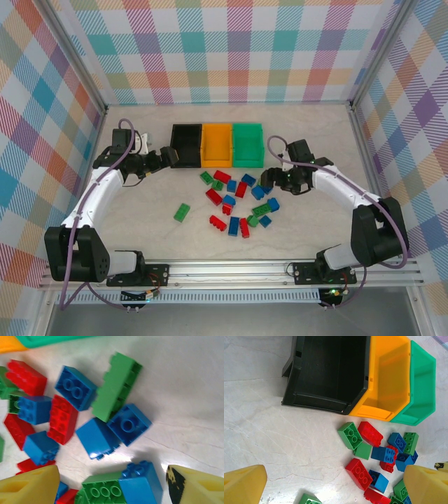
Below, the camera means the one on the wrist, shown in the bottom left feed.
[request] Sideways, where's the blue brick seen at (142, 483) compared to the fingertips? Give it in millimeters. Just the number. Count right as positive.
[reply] +29
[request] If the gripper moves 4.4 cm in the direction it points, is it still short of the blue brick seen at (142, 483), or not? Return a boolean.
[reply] False
